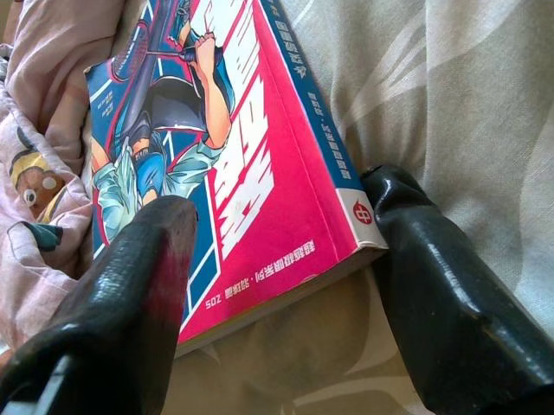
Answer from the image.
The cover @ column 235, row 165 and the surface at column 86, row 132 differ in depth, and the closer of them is the cover @ column 235, row 165.
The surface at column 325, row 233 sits 8.3 cm from the camera.
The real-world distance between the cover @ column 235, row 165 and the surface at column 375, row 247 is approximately 5.8 cm.
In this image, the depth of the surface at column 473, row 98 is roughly 7.6 cm.
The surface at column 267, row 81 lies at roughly 11.2 cm from the camera.
